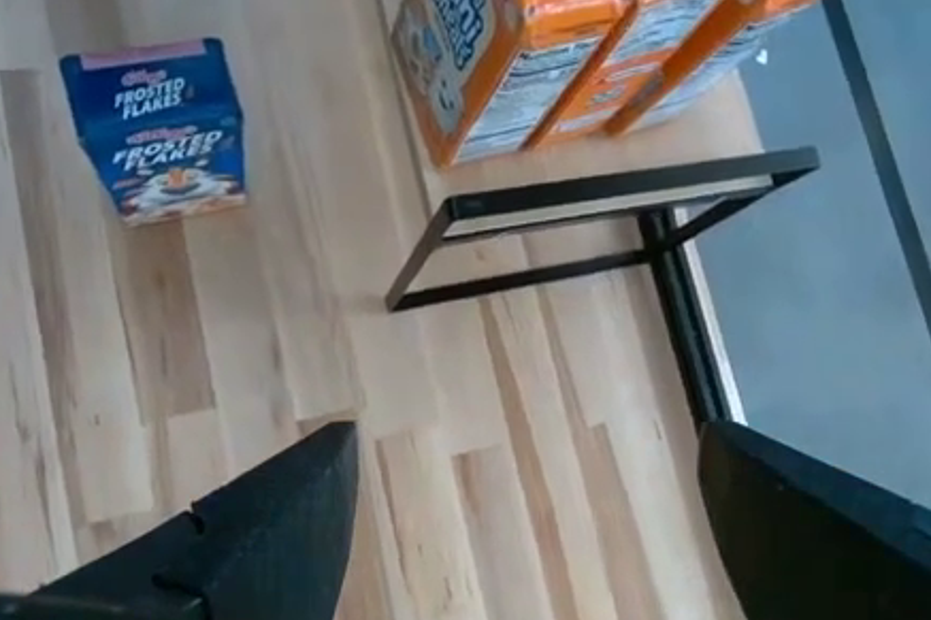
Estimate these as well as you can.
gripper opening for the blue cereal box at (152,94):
7cm
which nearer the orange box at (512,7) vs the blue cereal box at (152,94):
the orange box
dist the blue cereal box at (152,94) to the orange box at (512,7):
19cm
